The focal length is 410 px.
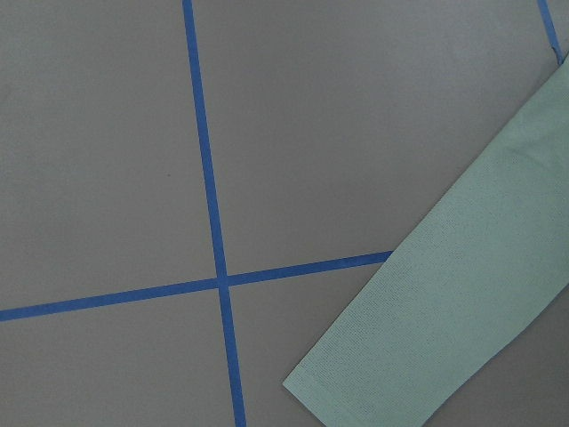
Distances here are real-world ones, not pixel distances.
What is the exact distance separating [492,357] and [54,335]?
0.42m

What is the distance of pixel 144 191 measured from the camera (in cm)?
41.0

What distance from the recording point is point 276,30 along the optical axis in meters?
0.45

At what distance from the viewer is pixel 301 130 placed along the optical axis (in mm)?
429

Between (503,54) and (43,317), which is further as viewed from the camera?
(503,54)

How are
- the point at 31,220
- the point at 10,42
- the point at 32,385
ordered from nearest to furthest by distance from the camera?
1. the point at 32,385
2. the point at 31,220
3. the point at 10,42

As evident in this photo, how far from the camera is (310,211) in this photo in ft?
1.36

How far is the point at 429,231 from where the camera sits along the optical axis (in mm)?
417

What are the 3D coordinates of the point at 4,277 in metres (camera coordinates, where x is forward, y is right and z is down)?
(0.390, -0.266, 0.058)

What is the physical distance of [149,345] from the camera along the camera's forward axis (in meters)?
0.39

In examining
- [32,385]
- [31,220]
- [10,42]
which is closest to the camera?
[32,385]

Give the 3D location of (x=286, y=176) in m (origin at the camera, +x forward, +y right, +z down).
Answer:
(0.420, 0.002, -0.040)

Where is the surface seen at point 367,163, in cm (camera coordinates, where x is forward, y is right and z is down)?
(42.7, 8.5, -5.4)

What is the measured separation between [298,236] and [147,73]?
231mm

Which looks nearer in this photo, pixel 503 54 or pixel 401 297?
pixel 401 297

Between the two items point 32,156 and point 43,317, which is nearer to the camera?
point 43,317

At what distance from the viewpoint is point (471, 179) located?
0.43 metres

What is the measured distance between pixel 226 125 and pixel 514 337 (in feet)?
1.17

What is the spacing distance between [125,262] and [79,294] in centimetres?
5.1

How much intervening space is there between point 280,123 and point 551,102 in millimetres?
295

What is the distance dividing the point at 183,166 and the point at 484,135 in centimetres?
31.7

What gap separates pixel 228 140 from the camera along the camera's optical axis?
0.42 meters

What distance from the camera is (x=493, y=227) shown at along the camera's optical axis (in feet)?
1.38
